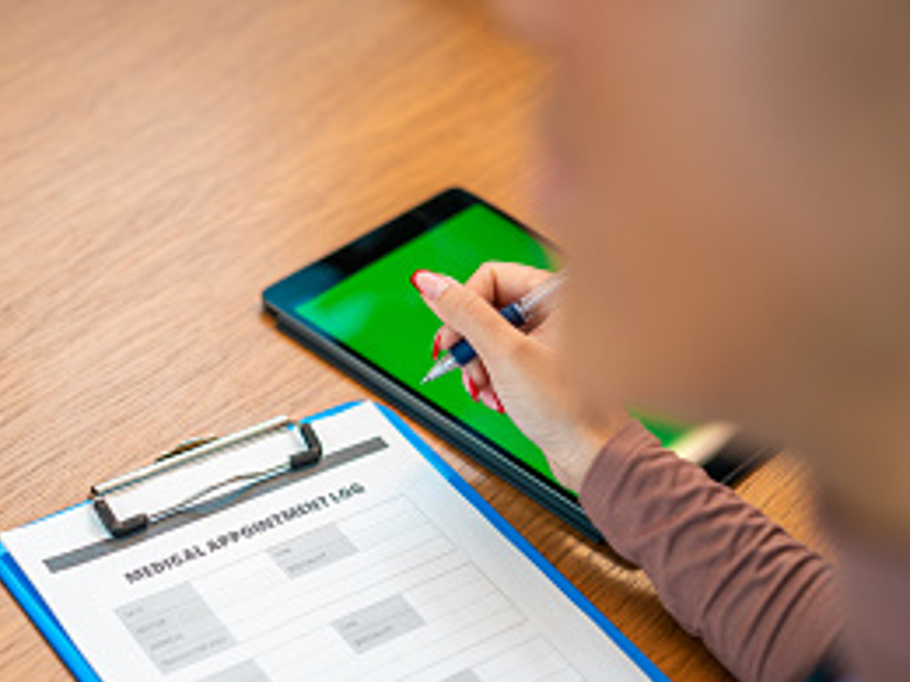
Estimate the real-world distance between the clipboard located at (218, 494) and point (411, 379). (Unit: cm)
12.5 centimeters.

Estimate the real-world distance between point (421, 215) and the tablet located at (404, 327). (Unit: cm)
8.9 centimeters.

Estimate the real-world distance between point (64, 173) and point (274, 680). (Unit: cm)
36.0 centimeters.

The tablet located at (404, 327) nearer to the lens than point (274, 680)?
No.

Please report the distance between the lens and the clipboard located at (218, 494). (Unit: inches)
40.3 inches.

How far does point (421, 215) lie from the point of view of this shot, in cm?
117.0 centimeters.

